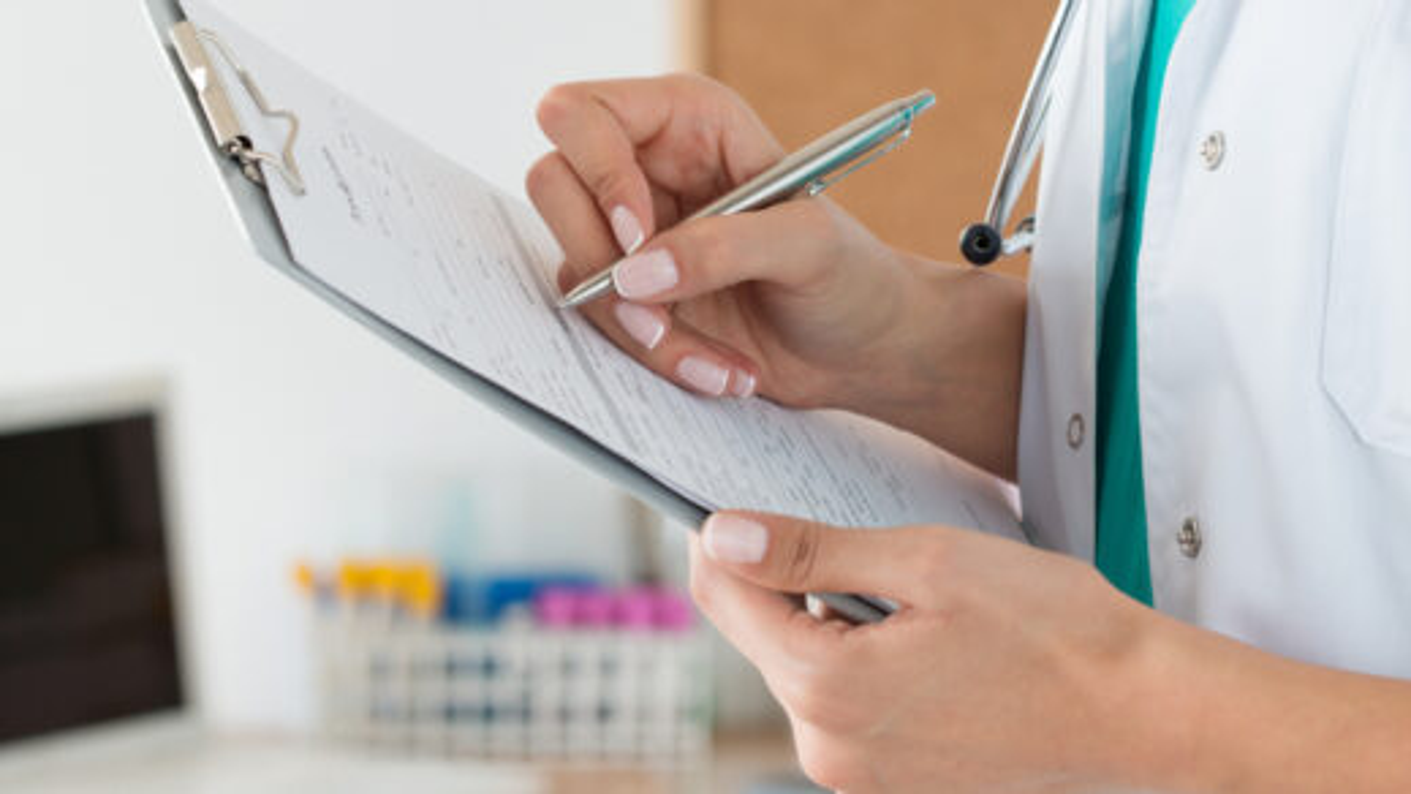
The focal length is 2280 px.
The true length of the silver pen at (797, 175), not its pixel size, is 144 mm.
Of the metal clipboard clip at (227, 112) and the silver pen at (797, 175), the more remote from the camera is the silver pen.
